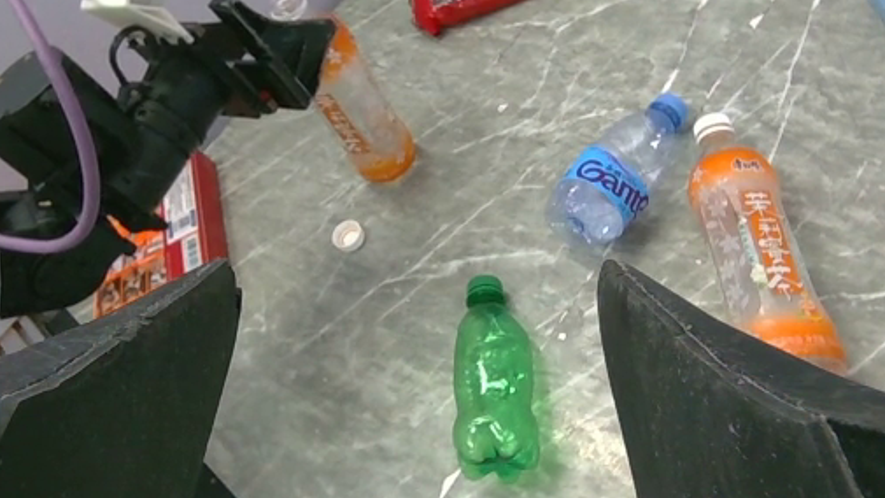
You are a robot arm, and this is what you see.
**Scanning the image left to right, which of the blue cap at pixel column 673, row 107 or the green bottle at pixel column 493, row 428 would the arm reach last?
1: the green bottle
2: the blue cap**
2

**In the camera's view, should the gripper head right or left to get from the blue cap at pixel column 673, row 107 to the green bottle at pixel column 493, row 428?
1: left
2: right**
1

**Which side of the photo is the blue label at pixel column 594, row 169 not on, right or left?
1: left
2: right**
1

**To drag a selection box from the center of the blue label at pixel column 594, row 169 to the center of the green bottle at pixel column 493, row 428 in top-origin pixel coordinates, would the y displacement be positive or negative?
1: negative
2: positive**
2

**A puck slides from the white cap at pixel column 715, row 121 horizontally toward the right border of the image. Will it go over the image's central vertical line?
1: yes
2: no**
2

